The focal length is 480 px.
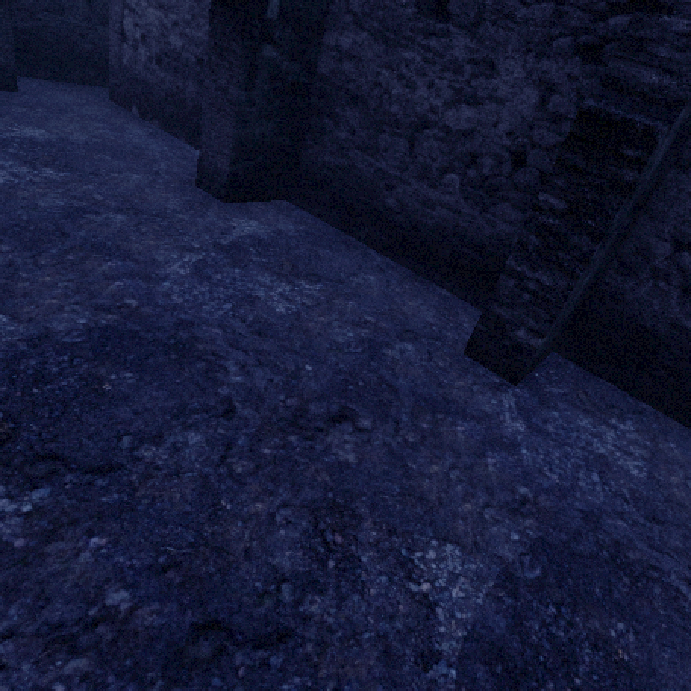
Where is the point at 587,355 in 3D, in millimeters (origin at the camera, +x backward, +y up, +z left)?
(-5182, -115, -2619)

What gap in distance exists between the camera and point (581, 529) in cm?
316

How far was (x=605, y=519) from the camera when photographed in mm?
3310

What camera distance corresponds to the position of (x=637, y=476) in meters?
3.83

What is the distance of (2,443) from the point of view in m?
2.56

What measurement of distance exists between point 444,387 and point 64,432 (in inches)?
111

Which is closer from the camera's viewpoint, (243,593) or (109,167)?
(243,593)

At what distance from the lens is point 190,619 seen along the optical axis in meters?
2.07

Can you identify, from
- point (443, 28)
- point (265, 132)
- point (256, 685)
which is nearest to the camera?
point (256, 685)

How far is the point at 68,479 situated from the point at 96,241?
9.40ft

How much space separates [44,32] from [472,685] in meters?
11.3

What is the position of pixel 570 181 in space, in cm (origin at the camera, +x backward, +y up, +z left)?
(-376, 126, -174)

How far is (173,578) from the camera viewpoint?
220 centimetres

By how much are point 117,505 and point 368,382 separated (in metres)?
2.06

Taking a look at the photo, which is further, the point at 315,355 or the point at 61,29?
the point at 61,29

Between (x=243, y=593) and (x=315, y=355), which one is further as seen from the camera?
(x=315, y=355)

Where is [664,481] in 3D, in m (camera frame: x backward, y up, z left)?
(-3.88, -1.12, -2.62)

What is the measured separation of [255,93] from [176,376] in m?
4.09

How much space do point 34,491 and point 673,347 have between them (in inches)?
209

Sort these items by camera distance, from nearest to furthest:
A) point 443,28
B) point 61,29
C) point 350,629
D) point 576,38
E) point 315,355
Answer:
point 350,629 < point 315,355 < point 576,38 < point 443,28 < point 61,29

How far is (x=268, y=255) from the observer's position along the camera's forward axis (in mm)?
5451

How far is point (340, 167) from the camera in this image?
6507mm

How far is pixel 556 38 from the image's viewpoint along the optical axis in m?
4.63
